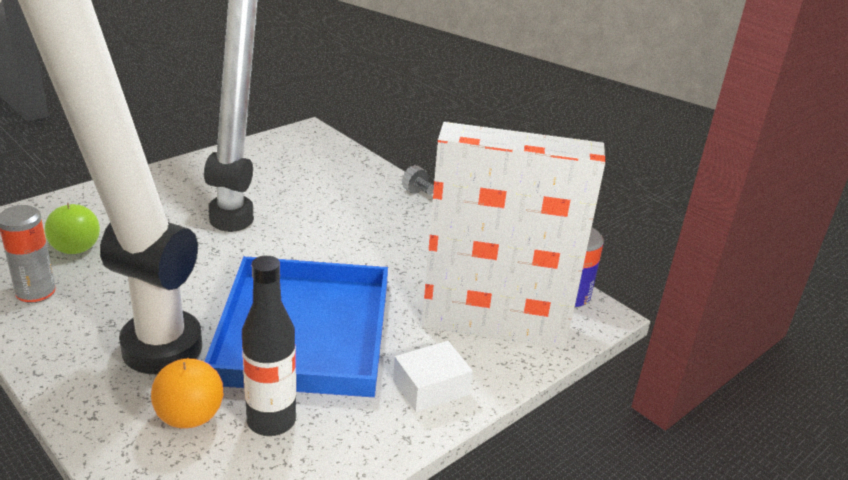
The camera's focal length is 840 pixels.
The box seen at (509, 232) measures 20.3 cm across.
The bottle seen at (269, 354) measures 5.7 cm across.
